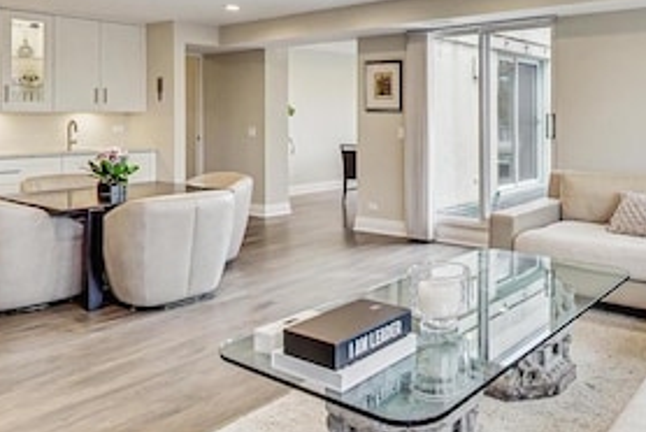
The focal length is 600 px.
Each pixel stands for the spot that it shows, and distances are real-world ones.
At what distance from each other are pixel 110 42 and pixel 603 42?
5491 millimetres

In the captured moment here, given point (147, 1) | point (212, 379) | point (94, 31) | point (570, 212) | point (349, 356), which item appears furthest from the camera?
point (94, 31)

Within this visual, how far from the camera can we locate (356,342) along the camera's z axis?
77.2 inches

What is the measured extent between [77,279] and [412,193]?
9.95ft

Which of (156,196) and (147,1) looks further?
(147,1)

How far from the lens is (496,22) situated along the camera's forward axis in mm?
5298

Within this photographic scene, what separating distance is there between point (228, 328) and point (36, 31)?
182 inches

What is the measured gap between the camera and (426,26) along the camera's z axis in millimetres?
5573

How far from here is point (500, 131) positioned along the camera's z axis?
6.18 meters

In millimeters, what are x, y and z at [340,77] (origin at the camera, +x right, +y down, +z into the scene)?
(348, -2348, 10020)

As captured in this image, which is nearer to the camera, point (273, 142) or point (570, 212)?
point (570, 212)

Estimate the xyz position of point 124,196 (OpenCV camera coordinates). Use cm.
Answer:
(-135, -19, 479)

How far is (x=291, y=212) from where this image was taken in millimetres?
8178

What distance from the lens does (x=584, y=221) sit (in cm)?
425

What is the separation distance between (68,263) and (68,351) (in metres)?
1.05

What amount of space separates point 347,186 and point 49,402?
6568 mm

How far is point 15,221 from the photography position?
442 cm

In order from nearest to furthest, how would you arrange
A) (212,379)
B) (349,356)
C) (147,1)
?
(349,356)
(212,379)
(147,1)

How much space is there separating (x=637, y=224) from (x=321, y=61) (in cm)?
691

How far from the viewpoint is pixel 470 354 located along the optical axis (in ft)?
6.89

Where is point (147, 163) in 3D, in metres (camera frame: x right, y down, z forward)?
(-1.91, -0.67, 7.58)

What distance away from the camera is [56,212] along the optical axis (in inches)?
176

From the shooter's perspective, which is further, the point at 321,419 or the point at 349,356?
the point at 321,419
